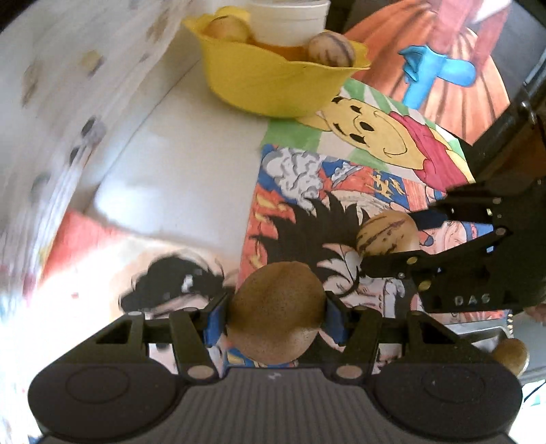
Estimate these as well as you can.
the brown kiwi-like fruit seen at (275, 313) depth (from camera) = 0.120 metres
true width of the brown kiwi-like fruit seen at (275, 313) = 0.048 metres
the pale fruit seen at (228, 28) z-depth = 0.190 metres
